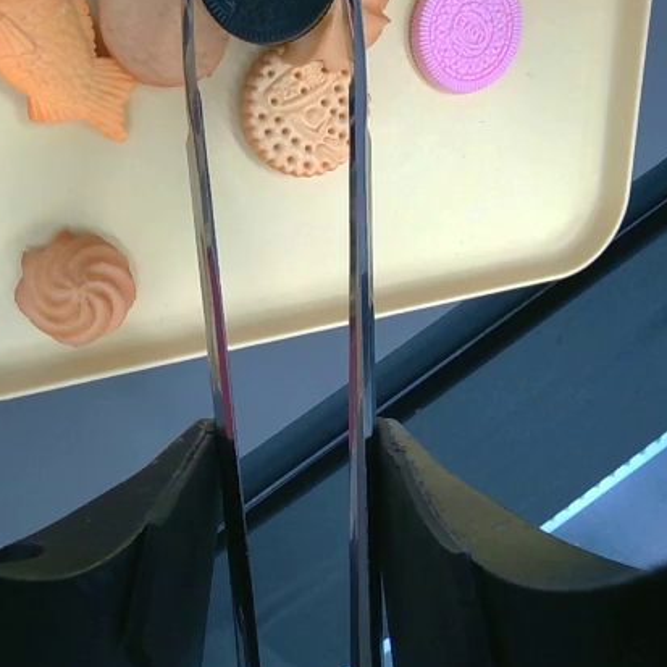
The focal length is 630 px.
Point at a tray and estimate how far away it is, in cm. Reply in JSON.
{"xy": [501, 183], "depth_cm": 27.3}
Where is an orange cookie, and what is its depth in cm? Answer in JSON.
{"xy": [293, 105], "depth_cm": 22.4}
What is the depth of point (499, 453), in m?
0.331
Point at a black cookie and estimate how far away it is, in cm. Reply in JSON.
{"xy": [264, 4], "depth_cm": 19.2}
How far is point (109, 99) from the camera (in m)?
0.207
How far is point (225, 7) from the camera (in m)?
0.191
